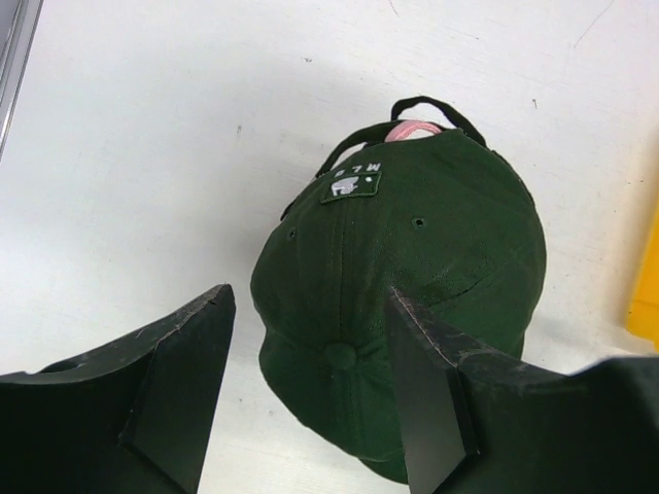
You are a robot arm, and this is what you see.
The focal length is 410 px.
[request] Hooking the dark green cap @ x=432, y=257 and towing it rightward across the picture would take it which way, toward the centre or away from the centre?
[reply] Away from the centre
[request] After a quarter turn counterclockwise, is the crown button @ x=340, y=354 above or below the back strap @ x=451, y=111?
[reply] Below
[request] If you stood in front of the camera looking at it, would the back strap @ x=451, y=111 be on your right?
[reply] No
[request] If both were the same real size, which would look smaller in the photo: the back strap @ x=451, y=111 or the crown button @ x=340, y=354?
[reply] The back strap
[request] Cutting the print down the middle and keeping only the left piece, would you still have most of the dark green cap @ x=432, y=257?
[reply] No
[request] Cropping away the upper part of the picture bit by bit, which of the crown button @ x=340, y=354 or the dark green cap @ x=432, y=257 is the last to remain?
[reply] The crown button
